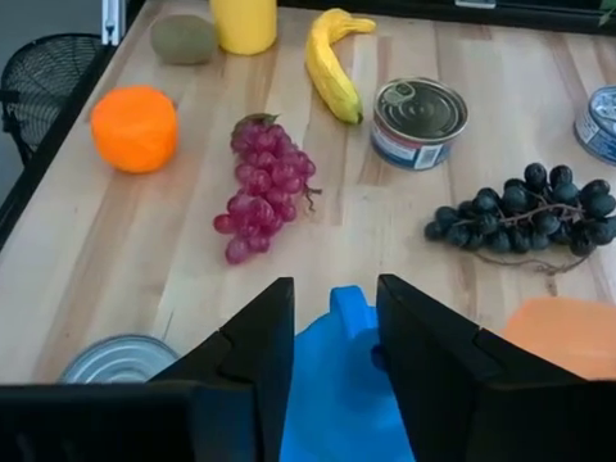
Prompt: teleop check: sideways distance from claw to the orange located at (x=134, y=123)? Tell me briefly.
Response: Looks like 0.151 m to the left.

Prompt: Hand frame: the orange located at (x=134, y=123)'s up/down offset from the tool axis? Tell me briefly.
Response: 0.015 m up in the tool frame.

Prompt: how far do the fingers have to go forward to get to the orange located at (x=134, y=123)
Tell me briefly.
Response: 0.255 m in the pointing direction.

Prompt: Tell me the gap between the fingertips and the blue bottle. Tell me briefly.
Response: I'd put it at 0.035 m.

